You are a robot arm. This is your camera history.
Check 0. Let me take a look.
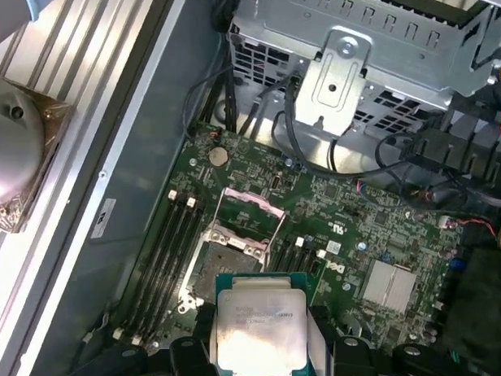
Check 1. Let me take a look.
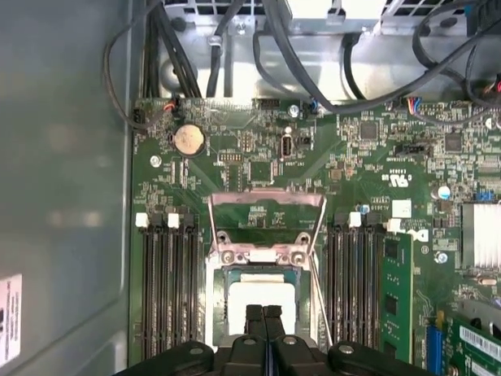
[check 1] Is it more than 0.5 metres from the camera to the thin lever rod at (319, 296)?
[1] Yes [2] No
2
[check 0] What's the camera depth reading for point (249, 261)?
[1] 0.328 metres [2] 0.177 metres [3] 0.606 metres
1
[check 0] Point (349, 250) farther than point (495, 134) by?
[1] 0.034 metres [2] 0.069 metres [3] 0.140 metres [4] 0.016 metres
2
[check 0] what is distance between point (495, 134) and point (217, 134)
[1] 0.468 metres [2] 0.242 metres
2
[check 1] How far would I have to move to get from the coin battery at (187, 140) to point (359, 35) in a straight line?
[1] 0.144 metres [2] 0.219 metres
1
